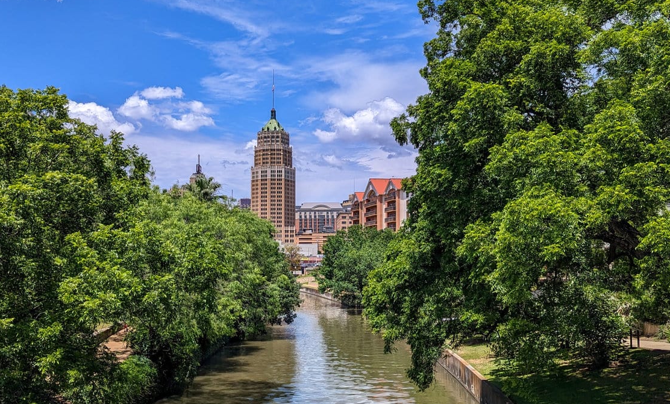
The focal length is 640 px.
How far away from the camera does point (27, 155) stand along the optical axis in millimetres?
21266

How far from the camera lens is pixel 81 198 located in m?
20.1

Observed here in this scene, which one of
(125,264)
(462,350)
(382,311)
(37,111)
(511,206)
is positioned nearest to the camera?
(511,206)

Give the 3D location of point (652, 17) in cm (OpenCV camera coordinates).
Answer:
(865, -504, 1794)

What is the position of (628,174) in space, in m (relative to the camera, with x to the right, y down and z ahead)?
(6.95, -0.64, 15.53)

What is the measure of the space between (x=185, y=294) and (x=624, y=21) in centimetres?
1842

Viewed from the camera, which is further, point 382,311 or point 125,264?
point 382,311

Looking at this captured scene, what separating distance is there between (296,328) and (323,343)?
13073mm

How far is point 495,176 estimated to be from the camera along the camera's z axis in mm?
19132

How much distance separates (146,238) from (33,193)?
14.7ft

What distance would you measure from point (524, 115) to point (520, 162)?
13.3 feet

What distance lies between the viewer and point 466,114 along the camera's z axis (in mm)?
21816

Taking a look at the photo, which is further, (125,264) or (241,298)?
(241,298)

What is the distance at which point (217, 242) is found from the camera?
30679mm

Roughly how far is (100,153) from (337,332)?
1756 inches

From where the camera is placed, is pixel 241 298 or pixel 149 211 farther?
pixel 241 298

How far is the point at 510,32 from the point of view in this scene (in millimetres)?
22861

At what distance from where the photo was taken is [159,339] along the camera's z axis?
3057 centimetres

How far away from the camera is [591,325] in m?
19.5

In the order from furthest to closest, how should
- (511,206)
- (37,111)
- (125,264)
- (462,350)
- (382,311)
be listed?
(462,350), (382,311), (37,111), (125,264), (511,206)

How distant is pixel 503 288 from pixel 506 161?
3.51 meters

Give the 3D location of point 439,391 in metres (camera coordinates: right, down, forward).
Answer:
(5.92, 10.79, 36.57)

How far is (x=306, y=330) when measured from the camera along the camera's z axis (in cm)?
6822
